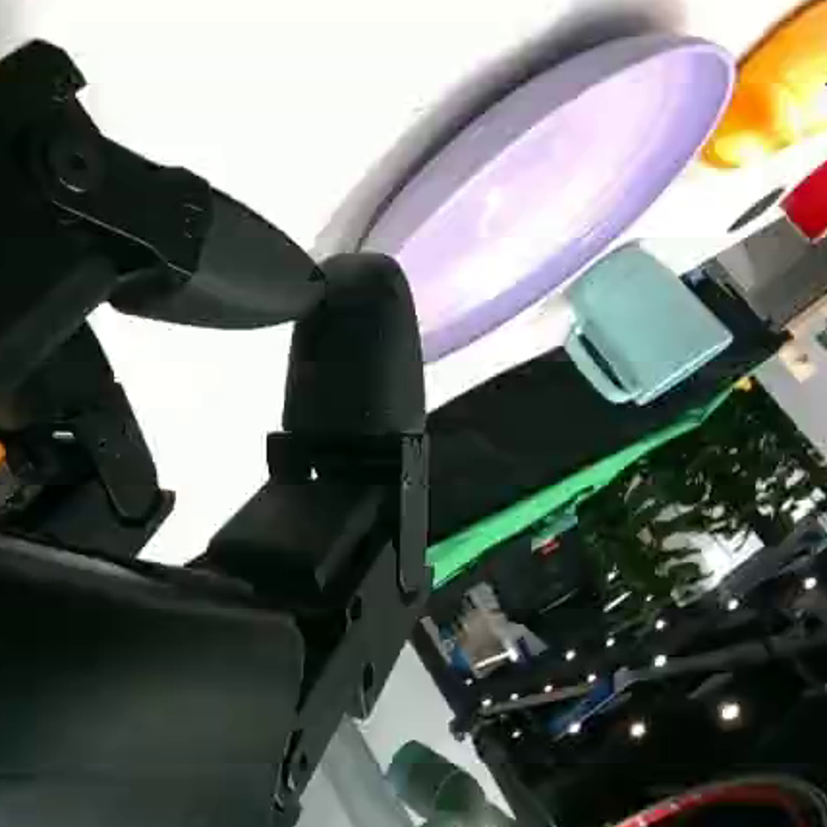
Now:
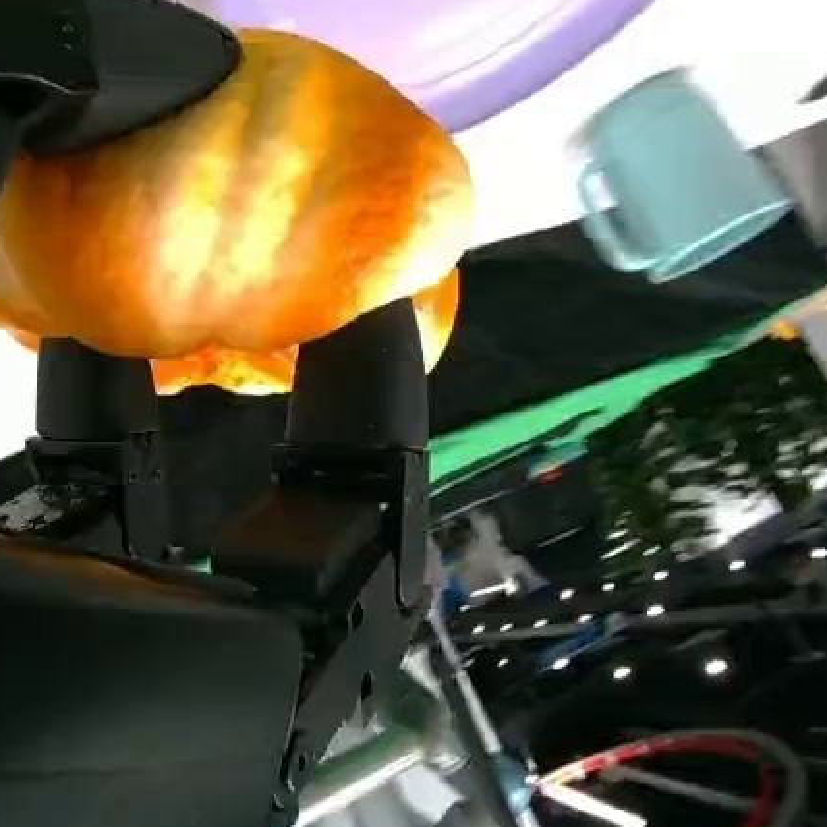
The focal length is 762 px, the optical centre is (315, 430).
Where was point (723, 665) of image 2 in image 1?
[737, 709]
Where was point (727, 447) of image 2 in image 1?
[705, 490]
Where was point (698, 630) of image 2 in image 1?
[706, 676]
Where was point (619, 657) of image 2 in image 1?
[632, 714]
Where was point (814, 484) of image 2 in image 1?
[793, 515]
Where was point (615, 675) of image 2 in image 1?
[631, 733]
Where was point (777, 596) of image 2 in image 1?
[778, 631]
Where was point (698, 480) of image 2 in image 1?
[683, 526]
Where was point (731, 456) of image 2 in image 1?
[709, 499]
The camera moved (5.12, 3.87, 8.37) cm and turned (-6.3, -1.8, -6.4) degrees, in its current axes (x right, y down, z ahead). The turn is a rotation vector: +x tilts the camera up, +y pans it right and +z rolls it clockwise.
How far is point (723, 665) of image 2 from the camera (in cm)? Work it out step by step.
In image 1: (737, 709)
Lens distortion: small
With the camera's turn undone = (737, 709) rotated by (6.3, 1.8, 6.4) degrees = (724, 666)
Shift in x = 724 - 723 = 1 px, too small to triangulate
Depth by eye ≈ 440.3 cm
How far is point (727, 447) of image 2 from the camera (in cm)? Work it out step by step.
In image 1: (705, 490)
Lens distortion: small
With the camera's turn undone = (705, 490) rotated by (6.3, 1.8, 6.4) degrees = (729, 451)
Shift in y = 451 - 447 = 4 px, too small to triangulate
Depth by eye ≈ 409.4 cm
